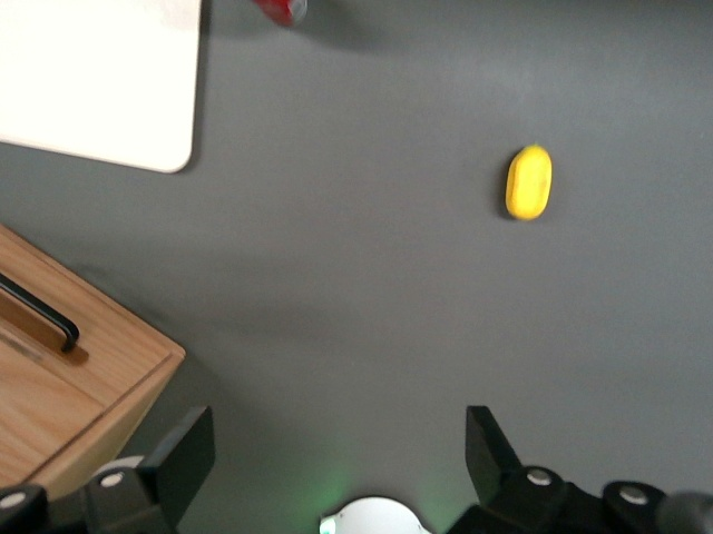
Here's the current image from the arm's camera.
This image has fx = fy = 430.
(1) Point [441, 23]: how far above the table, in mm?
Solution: 0
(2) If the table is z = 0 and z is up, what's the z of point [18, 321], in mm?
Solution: 131
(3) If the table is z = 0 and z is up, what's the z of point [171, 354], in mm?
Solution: 26
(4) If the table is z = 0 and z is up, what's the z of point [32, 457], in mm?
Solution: 241
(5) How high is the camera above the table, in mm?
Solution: 553
